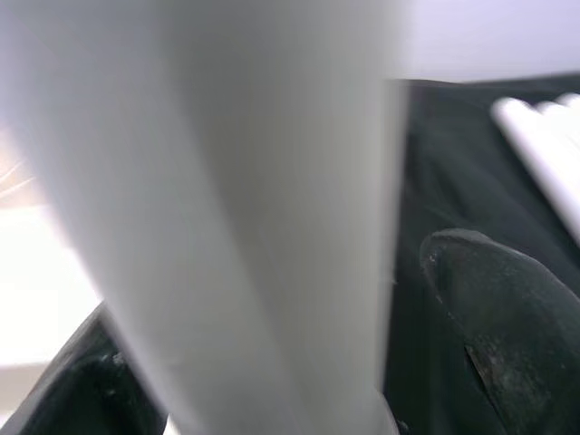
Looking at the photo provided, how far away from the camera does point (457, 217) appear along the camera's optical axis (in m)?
0.202

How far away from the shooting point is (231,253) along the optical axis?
84 millimetres

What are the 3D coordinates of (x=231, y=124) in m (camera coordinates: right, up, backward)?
(-0.014, 0.021, -0.088)

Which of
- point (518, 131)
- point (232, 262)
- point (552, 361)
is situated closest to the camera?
point (552, 361)

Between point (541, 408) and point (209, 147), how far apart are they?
0.078m

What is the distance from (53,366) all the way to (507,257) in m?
0.100

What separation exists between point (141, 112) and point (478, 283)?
88mm

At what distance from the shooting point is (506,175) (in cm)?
23.1

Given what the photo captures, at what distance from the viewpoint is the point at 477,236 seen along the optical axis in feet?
0.295

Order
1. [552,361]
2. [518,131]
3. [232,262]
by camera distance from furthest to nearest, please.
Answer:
1. [518,131]
2. [232,262]
3. [552,361]

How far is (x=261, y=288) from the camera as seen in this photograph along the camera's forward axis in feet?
0.273

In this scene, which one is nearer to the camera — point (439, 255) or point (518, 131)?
point (439, 255)

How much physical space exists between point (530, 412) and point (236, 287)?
2.27 inches

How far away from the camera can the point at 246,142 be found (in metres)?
0.086

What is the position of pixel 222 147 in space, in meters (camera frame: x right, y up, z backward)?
(-0.015, 0.014, -0.081)

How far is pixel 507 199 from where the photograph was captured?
210 millimetres

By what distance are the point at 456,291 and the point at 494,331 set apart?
0.51 inches

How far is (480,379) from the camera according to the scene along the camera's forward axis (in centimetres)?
7.3

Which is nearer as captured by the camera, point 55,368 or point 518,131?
point 55,368

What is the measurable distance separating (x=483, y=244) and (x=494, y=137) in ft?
0.745

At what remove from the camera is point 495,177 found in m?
0.231

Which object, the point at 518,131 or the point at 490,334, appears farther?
the point at 518,131

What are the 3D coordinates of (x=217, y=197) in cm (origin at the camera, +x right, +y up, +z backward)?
(-1.7, 0.3, -8.5)
